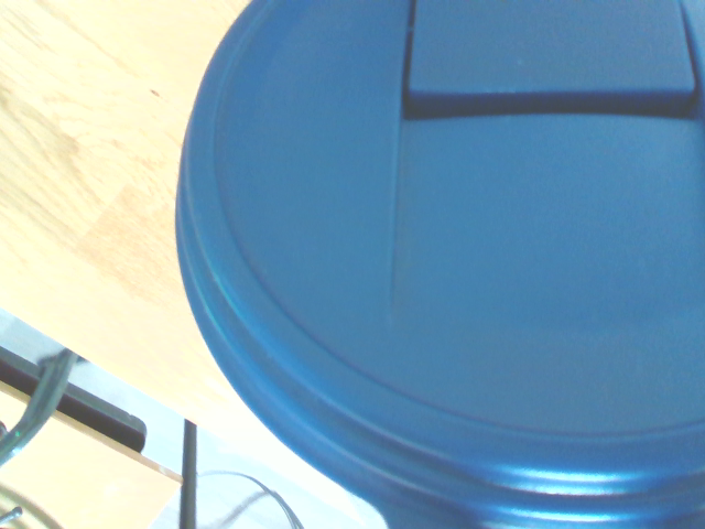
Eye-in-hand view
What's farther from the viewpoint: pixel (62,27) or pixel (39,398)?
pixel (39,398)

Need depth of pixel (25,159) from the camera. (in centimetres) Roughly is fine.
36 centimetres

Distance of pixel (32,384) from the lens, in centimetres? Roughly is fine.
58 centimetres

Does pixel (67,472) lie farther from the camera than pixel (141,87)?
yes

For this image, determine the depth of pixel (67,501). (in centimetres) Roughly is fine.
62 centimetres

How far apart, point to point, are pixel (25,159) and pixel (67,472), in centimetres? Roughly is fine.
36 centimetres

